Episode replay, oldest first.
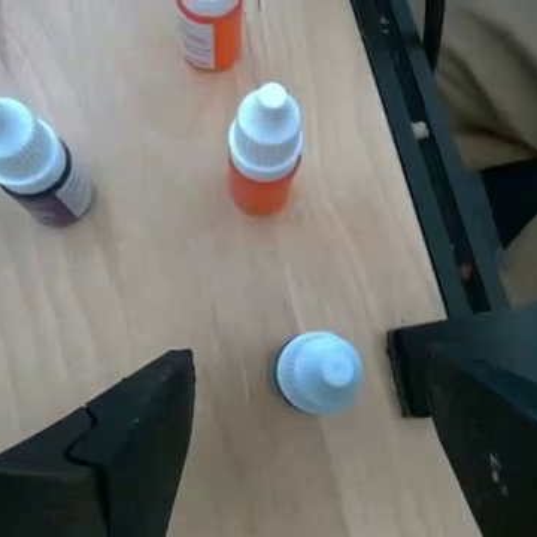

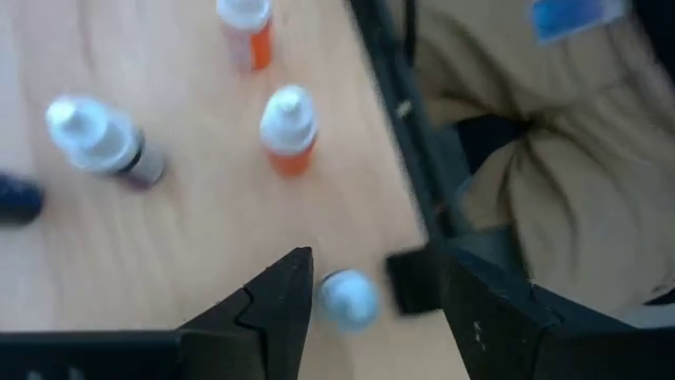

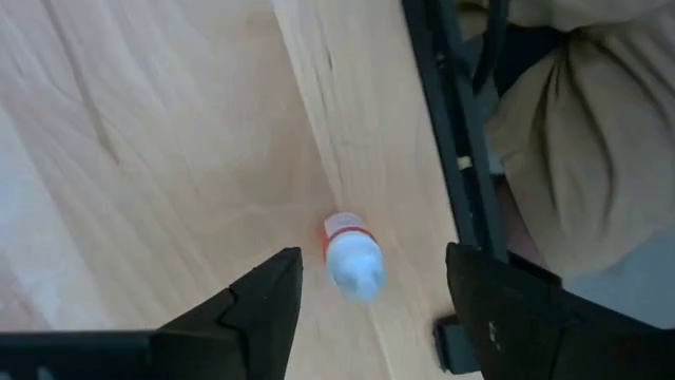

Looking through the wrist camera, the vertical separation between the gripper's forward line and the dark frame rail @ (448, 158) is 2.2 centimeters up.
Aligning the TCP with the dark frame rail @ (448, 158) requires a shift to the right.
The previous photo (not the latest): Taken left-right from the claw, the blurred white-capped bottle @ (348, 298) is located 0.7 centimeters left.
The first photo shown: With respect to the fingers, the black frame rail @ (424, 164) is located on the right.
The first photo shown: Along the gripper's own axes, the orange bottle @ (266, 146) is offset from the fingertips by 0.9 centimeters left, 4.5 centimeters up and 1.3 centimeters forward.
